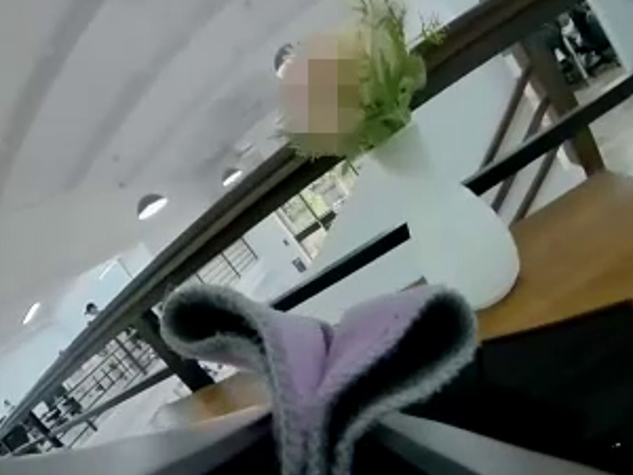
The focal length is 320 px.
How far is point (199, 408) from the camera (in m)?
0.633
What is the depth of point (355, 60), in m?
0.222
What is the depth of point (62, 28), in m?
2.596
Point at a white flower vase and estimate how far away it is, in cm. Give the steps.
Location: (458, 235)
Endpoints: (413, 245), (471, 192)
Span in the image = sqrt((471 - 413)^2 + (245 - 192)^2) = 79 px
Actual span: about 8.2 cm
Distance = focal length * actual span / span in the image = 320 * 8.2 / 79 = 33.2 cm
